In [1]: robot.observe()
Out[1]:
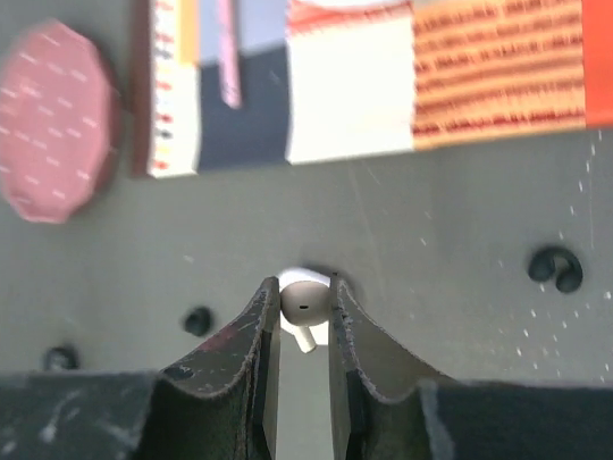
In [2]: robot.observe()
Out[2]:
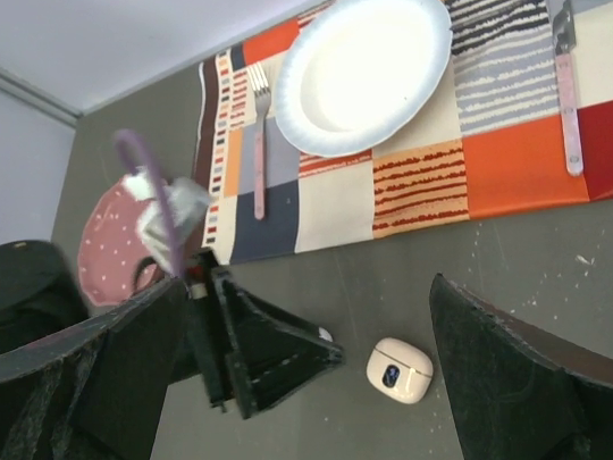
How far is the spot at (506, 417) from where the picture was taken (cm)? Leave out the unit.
9.1
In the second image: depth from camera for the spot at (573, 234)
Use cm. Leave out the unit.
34.3
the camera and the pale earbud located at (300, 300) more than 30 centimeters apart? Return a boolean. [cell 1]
False
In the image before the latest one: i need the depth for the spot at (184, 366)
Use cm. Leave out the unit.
7.9
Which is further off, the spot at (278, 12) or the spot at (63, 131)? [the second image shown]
spot at (63, 131)
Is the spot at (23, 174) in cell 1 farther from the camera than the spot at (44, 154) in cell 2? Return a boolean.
False
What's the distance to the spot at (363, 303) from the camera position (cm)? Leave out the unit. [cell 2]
42.2
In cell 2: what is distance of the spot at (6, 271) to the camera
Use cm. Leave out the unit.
23.2
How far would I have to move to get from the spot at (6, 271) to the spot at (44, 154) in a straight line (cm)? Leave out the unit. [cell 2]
71.5
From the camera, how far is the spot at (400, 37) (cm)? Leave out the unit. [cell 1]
27.8
